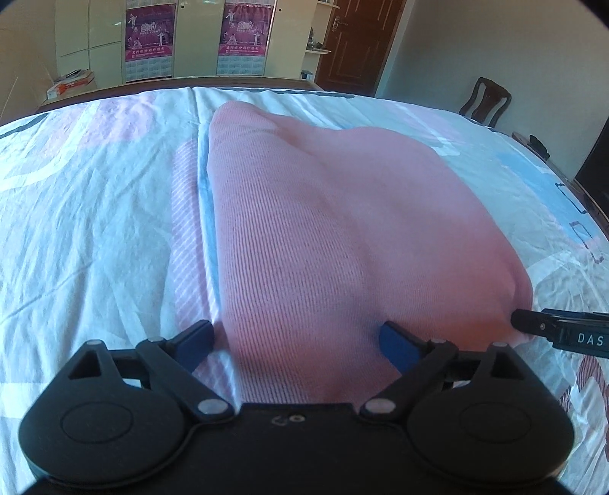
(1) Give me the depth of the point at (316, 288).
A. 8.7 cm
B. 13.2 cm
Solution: B.
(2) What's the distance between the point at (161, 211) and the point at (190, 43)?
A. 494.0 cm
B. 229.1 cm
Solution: B.
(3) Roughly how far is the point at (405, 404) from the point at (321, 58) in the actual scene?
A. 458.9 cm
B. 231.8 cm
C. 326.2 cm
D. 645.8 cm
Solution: C.
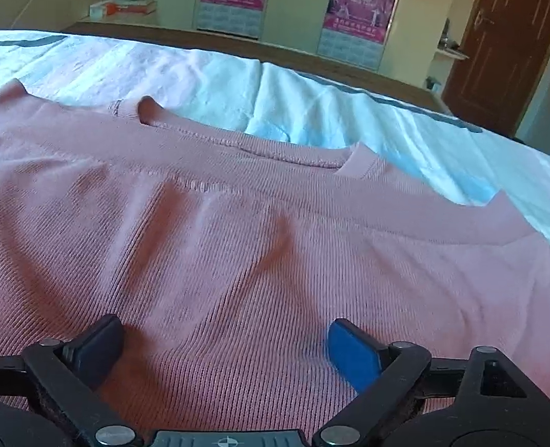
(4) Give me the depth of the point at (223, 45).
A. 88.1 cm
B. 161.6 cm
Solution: B.
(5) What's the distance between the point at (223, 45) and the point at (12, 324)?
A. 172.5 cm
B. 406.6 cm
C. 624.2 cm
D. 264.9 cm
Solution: A.
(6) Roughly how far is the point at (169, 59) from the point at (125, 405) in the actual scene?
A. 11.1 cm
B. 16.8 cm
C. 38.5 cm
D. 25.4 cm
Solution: C.
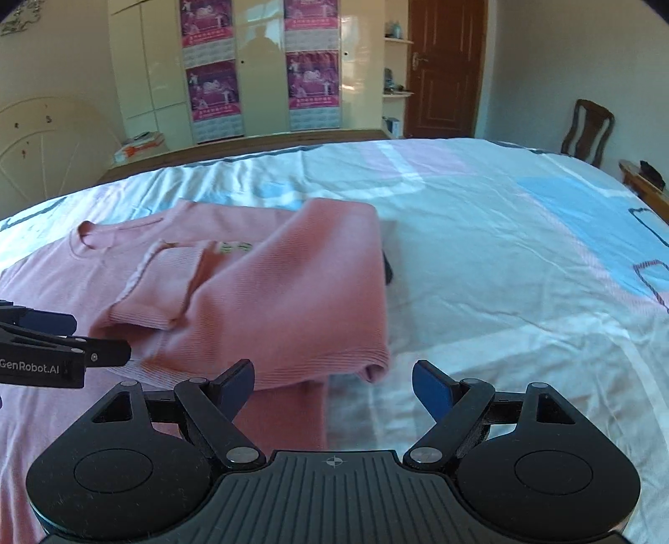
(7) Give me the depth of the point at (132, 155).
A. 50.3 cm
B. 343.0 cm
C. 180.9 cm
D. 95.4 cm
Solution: C.
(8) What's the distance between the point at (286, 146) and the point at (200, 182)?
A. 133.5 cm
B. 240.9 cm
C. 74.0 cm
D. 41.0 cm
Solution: A.
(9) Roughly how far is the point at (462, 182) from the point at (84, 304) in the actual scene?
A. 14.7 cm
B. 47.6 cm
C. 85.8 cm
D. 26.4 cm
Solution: B.
